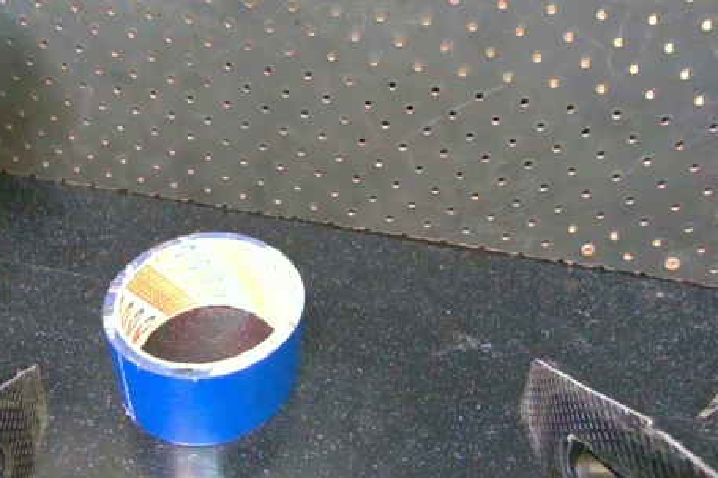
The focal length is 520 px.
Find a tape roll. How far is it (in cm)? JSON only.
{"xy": [202, 308], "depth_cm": 28.9}
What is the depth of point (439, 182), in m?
0.328
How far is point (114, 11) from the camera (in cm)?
32.2
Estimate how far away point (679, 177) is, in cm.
29.6
